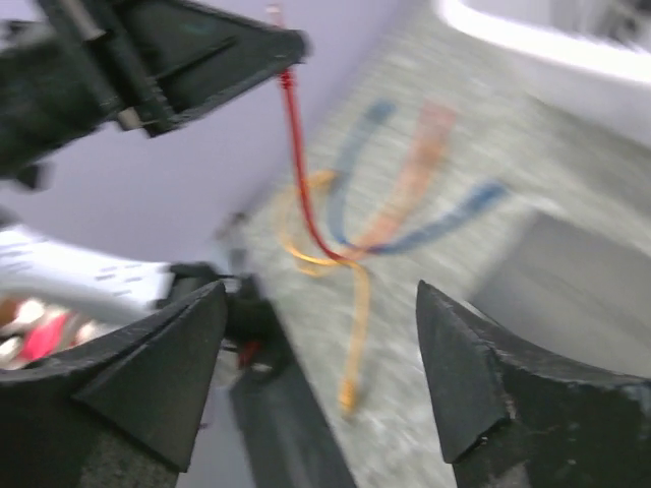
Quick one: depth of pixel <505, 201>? Its depth is about 0.388 m.
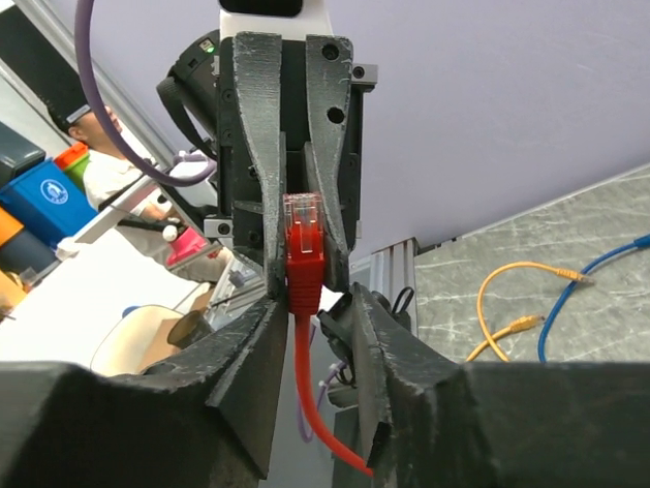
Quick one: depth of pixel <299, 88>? Its depth is about 0.176 m.
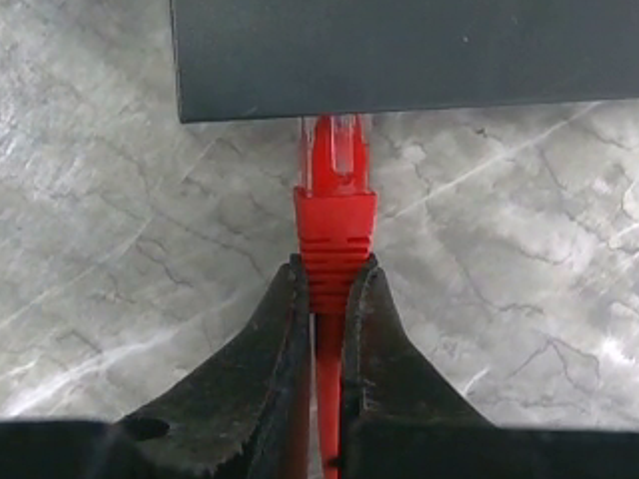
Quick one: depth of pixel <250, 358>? Its depth is about 0.099 m.
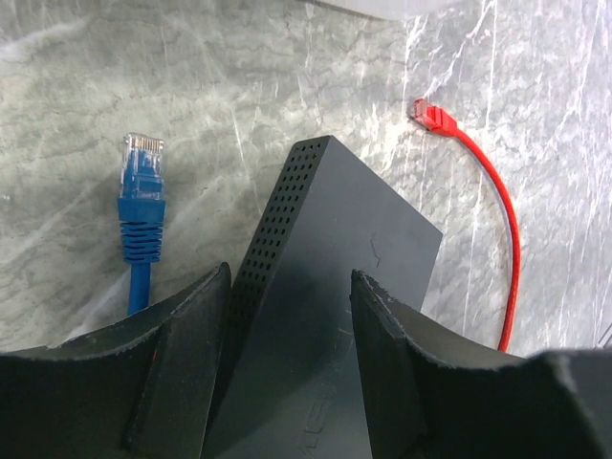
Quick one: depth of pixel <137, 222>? Its depth is about 0.125 m.
